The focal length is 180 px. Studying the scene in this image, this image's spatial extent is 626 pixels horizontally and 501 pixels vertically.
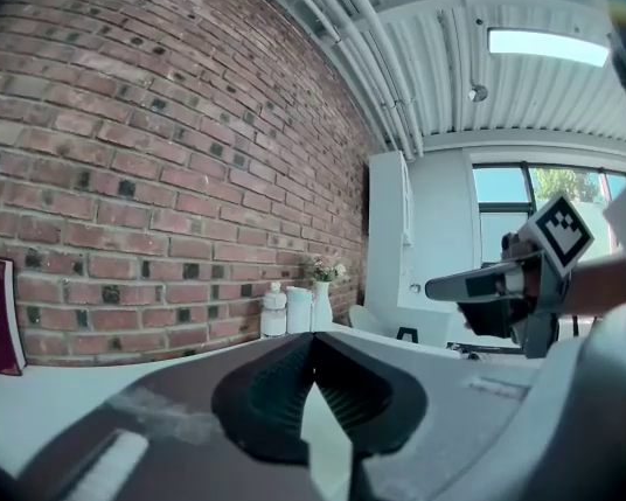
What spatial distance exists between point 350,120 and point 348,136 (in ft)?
0.63

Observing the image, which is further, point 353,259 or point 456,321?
point 456,321

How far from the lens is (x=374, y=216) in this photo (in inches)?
48.18

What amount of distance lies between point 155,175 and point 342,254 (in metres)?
0.95

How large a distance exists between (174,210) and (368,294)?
46.74 inches

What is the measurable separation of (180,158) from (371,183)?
122.3 cm

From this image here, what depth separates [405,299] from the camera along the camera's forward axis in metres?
1.24

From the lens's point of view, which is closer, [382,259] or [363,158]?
[382,259]

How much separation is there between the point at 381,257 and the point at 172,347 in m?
1.19

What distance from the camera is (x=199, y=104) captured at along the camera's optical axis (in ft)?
1.16

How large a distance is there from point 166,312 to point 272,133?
67.4cm

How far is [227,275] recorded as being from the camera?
482 millimetres

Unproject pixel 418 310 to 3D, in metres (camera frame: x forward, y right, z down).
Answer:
(0.989, 0.661, 0.378)

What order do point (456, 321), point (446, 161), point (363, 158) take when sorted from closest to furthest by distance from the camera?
point (363, 158) → point (456, 321) → point (446, 161)

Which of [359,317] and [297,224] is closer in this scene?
[297,224]

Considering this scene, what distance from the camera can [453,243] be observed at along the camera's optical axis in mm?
1802

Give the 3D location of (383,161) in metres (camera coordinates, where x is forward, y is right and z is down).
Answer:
(1.203, 0.542, -0.674)

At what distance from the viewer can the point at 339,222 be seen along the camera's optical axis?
1017 mm

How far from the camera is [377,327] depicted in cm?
101.1

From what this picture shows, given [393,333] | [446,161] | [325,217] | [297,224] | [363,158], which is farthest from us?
[446,161]

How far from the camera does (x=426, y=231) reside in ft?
6.48

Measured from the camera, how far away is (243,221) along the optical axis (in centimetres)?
52.0

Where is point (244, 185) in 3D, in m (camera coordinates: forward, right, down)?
(0.511, -0.215, -0.206)
